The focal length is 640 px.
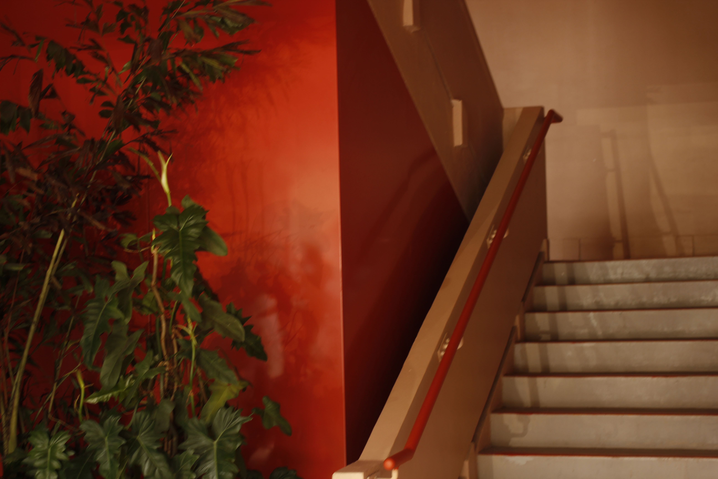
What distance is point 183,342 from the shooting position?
2096 mm

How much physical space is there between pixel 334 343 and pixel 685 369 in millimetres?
2146

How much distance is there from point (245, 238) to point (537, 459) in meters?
1.67

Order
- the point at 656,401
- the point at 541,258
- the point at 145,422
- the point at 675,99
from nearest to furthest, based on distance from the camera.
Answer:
the point at 145,422 < the point at 656,401 < the point at 541,258 < the point at 675,99

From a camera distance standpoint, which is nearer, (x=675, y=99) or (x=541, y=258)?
(x=541, y=258)

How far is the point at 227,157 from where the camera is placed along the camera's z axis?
104 inches

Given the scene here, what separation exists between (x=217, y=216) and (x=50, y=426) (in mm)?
1058

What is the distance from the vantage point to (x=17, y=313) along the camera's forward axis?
2.29 meters

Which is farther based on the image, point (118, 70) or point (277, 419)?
point (118, 70)

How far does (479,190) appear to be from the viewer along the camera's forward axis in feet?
14.4

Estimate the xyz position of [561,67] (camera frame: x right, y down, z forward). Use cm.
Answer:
(221, -187, 696)

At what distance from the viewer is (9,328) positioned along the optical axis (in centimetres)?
223

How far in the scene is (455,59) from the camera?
12.9ft

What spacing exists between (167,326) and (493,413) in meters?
1.81

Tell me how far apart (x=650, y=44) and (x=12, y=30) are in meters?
6.39

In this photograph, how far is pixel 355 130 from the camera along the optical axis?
2.64 meters

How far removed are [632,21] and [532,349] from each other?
4.66 m

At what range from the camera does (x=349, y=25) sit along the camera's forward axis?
2.62 meters

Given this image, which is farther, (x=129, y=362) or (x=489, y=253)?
(x=489, y=253)

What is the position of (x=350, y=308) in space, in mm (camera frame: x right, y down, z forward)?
(-32, 272, 2520)

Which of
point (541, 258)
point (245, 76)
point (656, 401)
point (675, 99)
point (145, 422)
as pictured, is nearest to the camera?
point (145, 422)

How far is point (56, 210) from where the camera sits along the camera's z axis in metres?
2.19

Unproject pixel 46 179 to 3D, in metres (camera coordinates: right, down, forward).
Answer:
(-1.03, -0.20, 2.11)
